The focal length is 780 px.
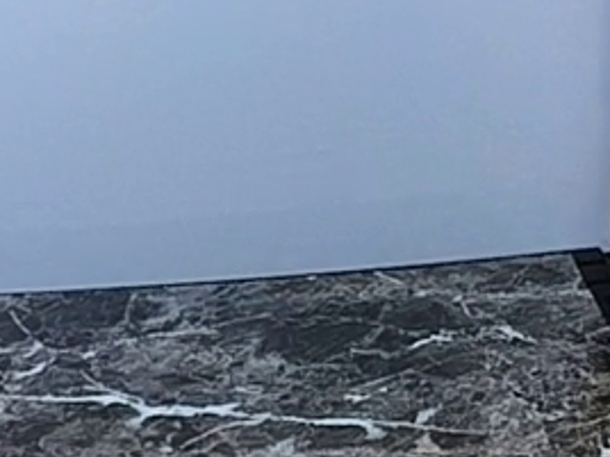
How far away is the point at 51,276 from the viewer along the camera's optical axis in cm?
59.8

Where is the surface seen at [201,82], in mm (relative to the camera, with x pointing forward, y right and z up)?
(534, -73, 101)

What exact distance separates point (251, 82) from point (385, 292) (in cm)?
17.1

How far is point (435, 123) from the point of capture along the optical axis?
542 millimetres

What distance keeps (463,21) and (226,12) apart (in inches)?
6.38

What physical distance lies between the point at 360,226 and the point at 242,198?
0.293ft

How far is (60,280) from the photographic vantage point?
1.968ft

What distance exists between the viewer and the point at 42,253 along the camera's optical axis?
23.26 inches

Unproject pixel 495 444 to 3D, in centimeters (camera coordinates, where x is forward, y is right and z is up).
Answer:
(37.7, 9.5, -11.0)

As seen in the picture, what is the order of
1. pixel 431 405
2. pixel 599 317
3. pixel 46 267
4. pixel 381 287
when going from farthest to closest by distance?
pixel 46 267 → pixel 381 287 → pixel 599 317 → pixel 431 405

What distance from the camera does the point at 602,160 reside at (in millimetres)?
551

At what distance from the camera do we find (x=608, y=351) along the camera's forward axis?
43.1cm

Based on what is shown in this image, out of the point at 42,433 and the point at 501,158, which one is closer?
the point at 42,433

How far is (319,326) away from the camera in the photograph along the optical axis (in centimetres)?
49.6

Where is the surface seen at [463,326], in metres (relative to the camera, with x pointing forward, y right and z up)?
(0.478, 0.098, -0.062)

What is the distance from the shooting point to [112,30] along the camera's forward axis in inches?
20.45

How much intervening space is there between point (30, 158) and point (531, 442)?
15.83 inches

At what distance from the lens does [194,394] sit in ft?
1.462

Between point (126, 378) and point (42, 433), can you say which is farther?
point (126, 378)

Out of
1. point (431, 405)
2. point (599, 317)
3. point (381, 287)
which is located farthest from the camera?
point (381, 287)

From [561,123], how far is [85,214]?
360 mm

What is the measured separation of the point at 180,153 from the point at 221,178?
35 mm
